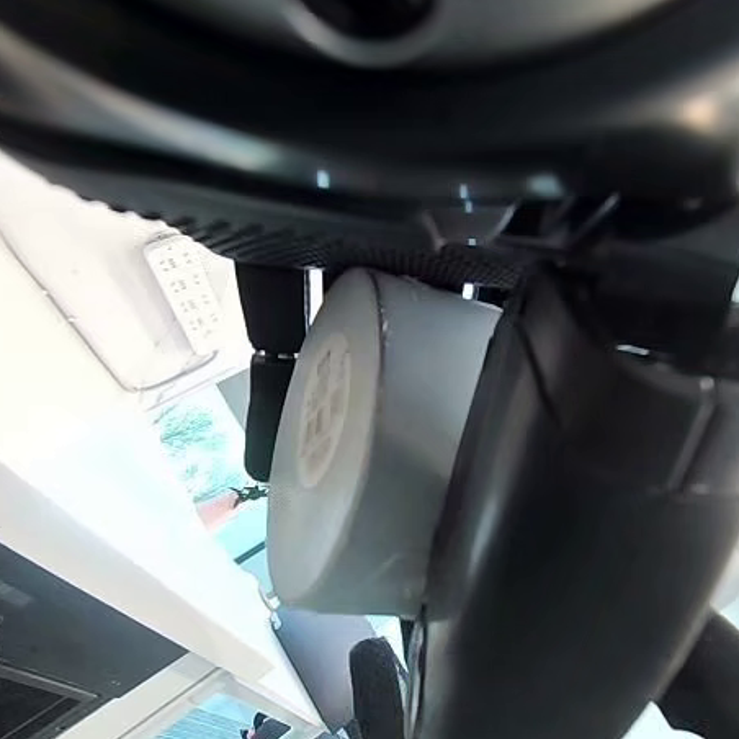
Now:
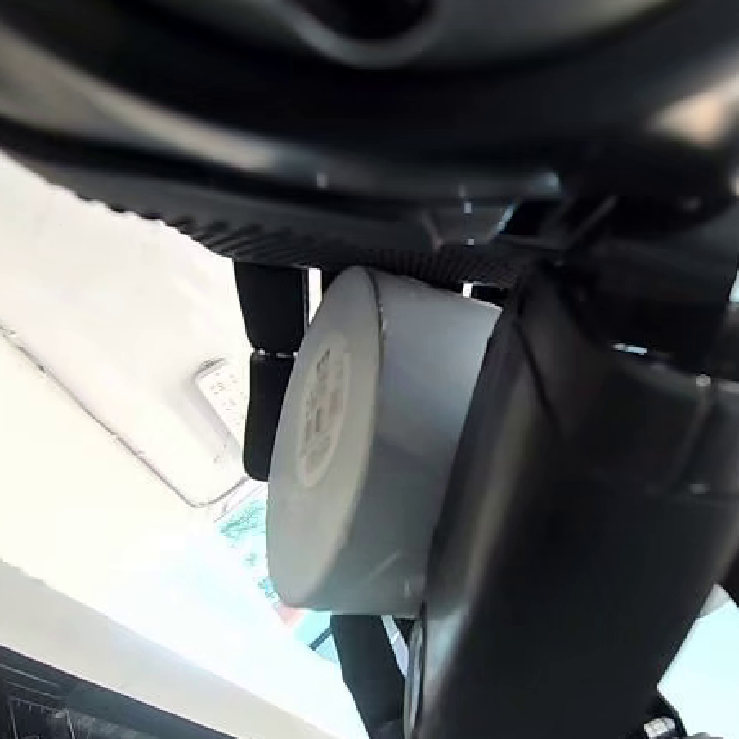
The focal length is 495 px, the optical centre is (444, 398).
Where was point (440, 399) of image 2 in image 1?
moved
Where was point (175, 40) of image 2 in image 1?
on the gripper
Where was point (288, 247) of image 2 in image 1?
on the gripper
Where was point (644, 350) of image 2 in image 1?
on the gripper
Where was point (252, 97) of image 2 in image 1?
on the gripper
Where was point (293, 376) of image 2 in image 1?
on the gripper
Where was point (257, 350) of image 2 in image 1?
on the gripper
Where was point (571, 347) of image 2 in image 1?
on the gripper
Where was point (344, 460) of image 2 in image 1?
on the gripper
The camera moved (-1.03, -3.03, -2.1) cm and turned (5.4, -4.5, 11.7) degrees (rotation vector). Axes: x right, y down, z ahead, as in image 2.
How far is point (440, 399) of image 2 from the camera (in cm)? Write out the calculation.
In image 1: it moved, so can't triangulate
Depth by eye ≈ 8.8 cm
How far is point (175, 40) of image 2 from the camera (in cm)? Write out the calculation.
In image 1: it moves with the camera, so can't triangulate
Depth by eye ≈ 4.0 cm
